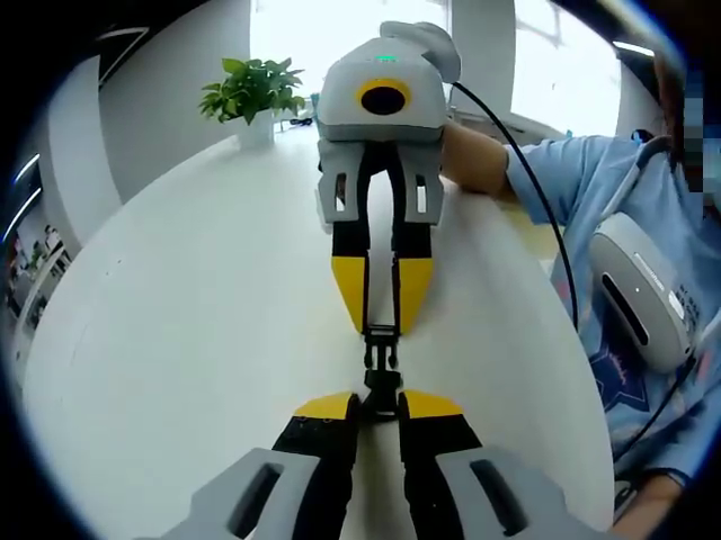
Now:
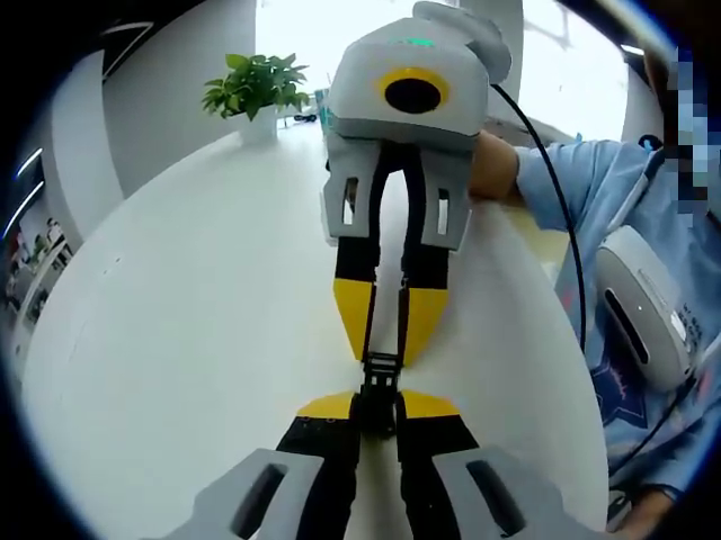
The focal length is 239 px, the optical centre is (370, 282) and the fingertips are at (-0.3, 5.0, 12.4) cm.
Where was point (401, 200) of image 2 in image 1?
[387, 196]
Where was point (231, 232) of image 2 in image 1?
[232, 230]
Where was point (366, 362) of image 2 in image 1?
[366, 334]
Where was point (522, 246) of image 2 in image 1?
[511, 233]
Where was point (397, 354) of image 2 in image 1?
[394, 325]
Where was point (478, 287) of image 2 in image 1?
[467, 269]
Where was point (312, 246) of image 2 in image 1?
[310, 243]
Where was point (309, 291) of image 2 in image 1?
[307, 287]
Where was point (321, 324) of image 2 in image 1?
[320, 318]
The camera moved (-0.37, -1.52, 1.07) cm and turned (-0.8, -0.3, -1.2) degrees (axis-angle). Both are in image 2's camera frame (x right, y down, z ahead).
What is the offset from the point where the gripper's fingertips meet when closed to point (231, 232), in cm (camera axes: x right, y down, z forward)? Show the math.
In image 1: (232, 230)
Lens distortion: too large to triangulate
Estimated depth: about 25.0 cm
Right of the camera: about -16.9 cm
Down from the camera: about -6.1 cm
Offset = (right, down, depth) - fingertips = (-16.9, -6.1, 25.0) - (-0.3, 5.0, 12.4) = (-16.6, -11.1, 12.6) cm
Between the fingers? no
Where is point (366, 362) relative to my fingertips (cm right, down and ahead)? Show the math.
In image 1: (366, 334)
Lens distortion: small
Without the rotation = (366, 334) rotated by (0.8, 0.3, 1.2) degrees = (366, 330)
Disparity in y = 330 - 362 = -32 px
Pixels from centre = 330 - 282 = 48 px
Depth = (focal length * move down - pixels from centre * move ahead) / disparity = (239 * (-1.52) - 48 * 1.07) / (-32) = (-363.28 - 51.36) / (-32) = -414.64 / (-32) = 13.0 cm
Right of the camera: about -0.2 cm
Down from the camera: about 4.5 cm
Offset = (right, down, depth) - fingertips = (-0.2, 4.5, 13.0) - (-0.3, 5.0, 12.4) = (0.1, -0.5, 0.6) cm
Between the fingers? yes
